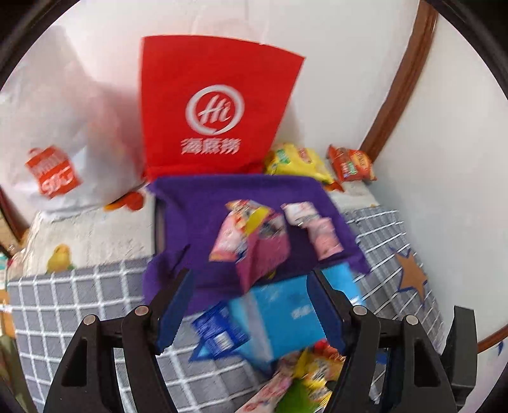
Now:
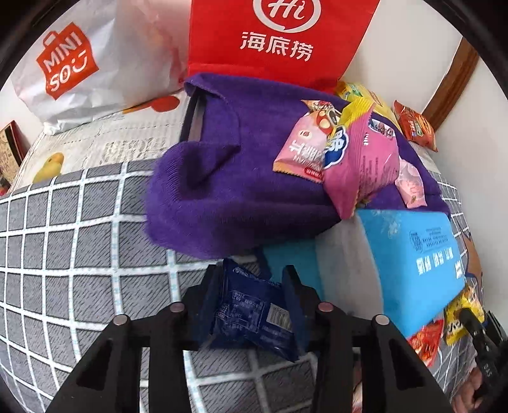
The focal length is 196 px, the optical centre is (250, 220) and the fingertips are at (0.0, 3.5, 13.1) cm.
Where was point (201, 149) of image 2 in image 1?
[166, 257]
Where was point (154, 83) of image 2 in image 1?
[124, 184]
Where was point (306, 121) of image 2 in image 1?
[229, 221]
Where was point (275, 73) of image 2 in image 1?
[211, 166]
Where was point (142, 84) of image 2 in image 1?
[115, 186]
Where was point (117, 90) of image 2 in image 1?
[98, 195]
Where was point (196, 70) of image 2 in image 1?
[154, 173]
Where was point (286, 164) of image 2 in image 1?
[218, 254]
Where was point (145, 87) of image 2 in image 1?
[118, 188]
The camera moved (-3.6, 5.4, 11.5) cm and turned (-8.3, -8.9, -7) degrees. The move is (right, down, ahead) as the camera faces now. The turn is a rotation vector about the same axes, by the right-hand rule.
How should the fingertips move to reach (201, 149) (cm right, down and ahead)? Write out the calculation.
Match in image 1: (166, 257)
Lens distortion: too large to triangulate
Depth ~ 13.9 cm
Right of the camera ~ -3.7 cm
Down from the camera ~ -5.5 cm
From the fingertips = (right, down, depth) - fingertips = (-3.7, -5.5, 13.9) - (0.0, 3.5, 13.1) = (-3.7, -9.0, 0.8) cm
Would closing now pinch that exact spot? no
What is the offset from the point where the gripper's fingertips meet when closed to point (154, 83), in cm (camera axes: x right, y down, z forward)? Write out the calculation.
Match in image 1: (124, 184)
Lens distortion: too large to triangulate
Depth ~ 19.1 cm
Right of the camera ~ -12.9 cm
Down from the camera ~ -18.4 cm
From the fingertips = (right, down, depth) - fingertips = (-12.9, -18.4, 19.1) - (0.0, 3.5, 13.1) = (-12.9, -21.9, 6.0) cm
Would closing now pinch that exact spot? no
